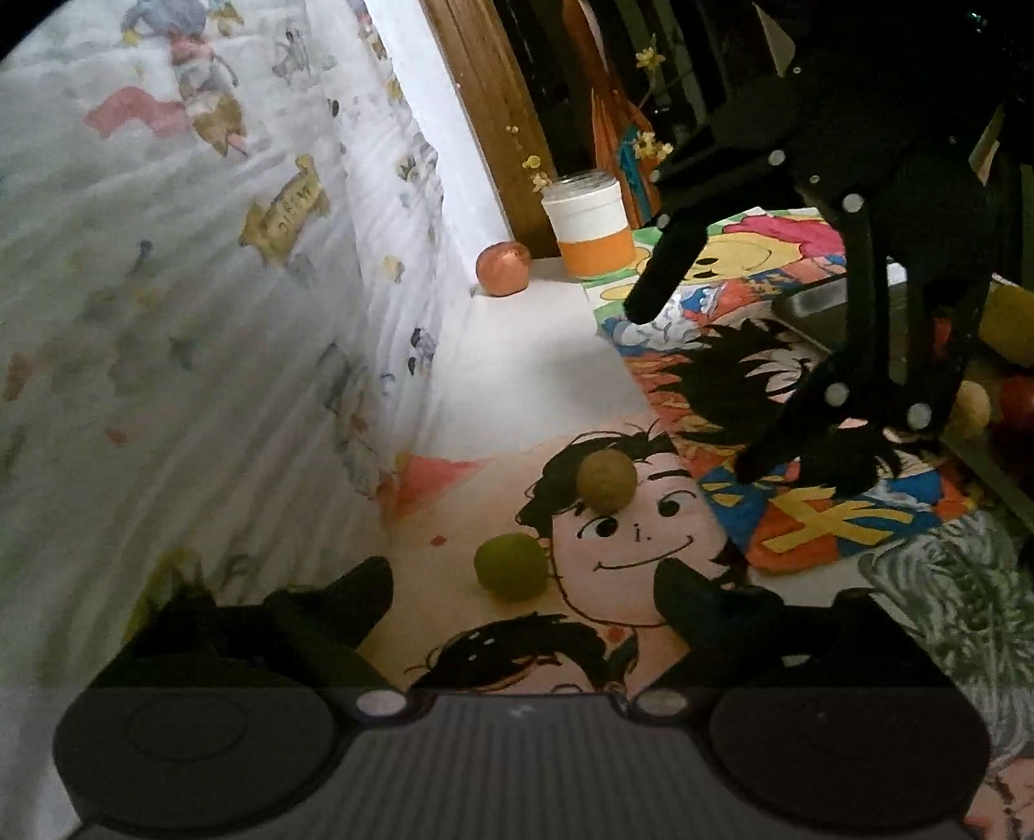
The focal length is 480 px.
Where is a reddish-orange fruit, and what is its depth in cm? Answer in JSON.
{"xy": [502, 269], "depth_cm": 49.1}
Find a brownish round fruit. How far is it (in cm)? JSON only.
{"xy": [606, 481], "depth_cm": 19.5}
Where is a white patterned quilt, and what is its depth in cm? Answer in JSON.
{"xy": [194, 291], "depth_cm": 9.3}
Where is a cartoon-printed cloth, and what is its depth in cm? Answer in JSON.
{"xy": [453, 516], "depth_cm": 22.7}
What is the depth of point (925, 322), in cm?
9.1
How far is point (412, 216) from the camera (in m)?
0.275
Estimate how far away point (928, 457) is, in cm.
15.6
